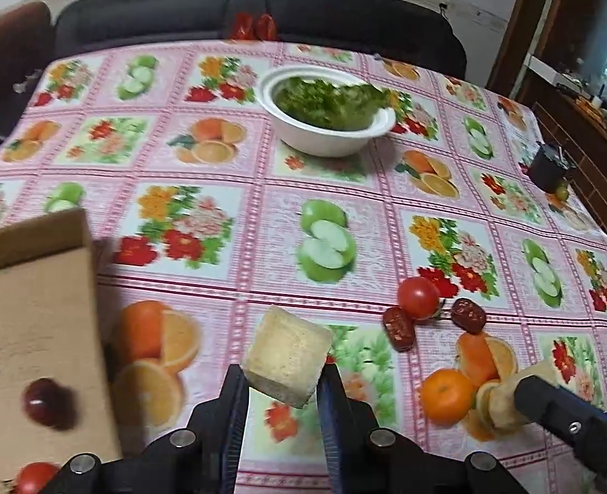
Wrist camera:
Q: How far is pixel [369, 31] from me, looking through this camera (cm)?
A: About 118.3 centimeters
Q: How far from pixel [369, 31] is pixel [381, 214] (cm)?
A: About 125.9 centimeters
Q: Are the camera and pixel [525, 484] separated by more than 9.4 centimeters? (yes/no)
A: Yes
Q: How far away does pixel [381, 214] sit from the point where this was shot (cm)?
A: About 30.6 centimeters
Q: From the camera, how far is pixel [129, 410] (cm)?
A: About 16.3 centimeters
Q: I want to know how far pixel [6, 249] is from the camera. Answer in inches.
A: About 7.6 inches
